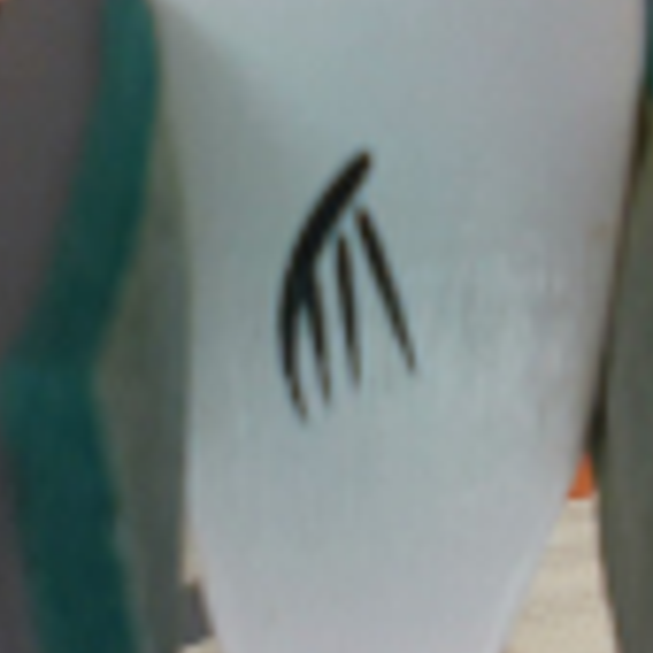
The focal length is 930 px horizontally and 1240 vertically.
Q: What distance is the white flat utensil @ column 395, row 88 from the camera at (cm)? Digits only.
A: 7.3
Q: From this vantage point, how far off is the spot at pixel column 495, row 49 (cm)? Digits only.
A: 7.2
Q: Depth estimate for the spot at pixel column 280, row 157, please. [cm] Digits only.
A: 7.4
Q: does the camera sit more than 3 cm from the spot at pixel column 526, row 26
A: yes
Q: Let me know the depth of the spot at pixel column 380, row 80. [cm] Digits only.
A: 7.3
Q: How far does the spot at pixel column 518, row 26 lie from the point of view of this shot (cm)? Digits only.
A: 7.2
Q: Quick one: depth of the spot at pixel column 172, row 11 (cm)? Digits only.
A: 7.2
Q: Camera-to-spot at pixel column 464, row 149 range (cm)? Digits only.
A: 7.4
